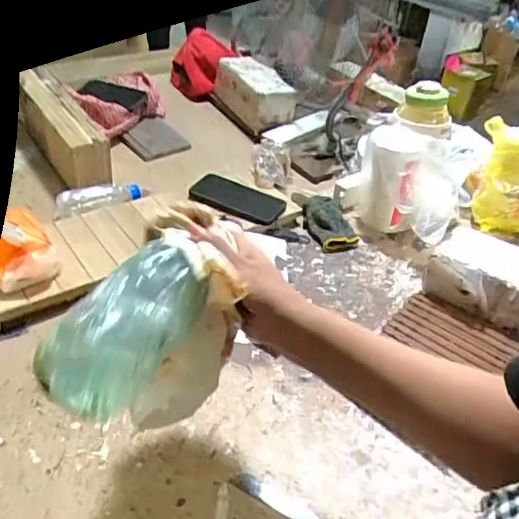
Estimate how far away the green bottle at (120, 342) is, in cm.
41.5
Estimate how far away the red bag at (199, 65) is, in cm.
145.4
